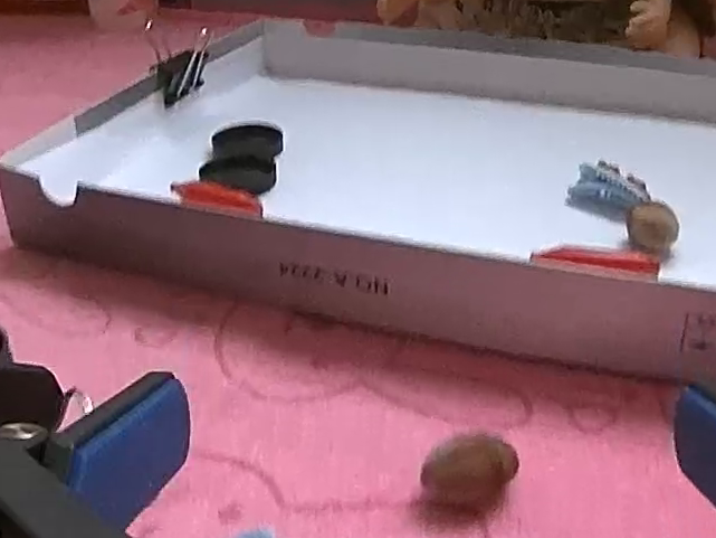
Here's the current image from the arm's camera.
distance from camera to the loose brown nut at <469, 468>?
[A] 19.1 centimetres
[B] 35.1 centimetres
[A]
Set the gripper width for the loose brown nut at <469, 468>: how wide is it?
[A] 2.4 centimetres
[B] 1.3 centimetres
[A]
